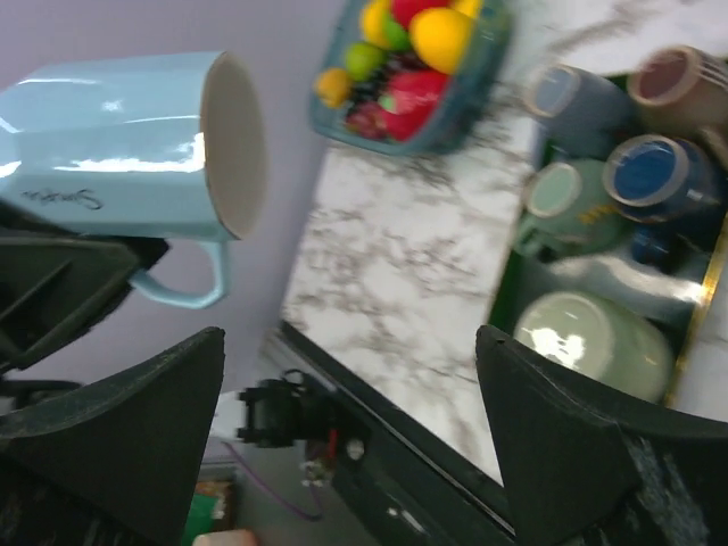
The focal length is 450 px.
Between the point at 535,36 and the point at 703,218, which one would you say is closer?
the point at 703,218

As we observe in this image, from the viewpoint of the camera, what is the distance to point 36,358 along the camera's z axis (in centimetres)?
22.1

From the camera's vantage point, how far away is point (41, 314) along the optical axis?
227 mm

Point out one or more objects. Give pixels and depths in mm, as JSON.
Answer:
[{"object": "mug", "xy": [125, 142], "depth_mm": 166}]

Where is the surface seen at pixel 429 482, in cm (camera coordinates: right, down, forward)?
(7.2, 23.8, 51.1)

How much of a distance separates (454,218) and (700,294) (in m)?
0.282

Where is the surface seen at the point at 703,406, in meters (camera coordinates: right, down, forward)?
(0.247, 0.096, 0.324)

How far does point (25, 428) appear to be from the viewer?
69mm

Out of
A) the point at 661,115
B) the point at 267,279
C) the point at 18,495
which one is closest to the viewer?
the point at 18,495

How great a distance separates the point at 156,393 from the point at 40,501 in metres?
0.036

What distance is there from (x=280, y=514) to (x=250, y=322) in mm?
352

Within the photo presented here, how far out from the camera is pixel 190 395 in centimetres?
11.9

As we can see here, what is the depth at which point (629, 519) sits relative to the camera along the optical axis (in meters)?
0.065

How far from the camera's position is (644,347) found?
311 millimetres

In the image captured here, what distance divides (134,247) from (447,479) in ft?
1.373

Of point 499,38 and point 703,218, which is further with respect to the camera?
point 499,38

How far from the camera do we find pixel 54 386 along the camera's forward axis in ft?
1.710

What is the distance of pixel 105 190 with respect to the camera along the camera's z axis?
0.583ft
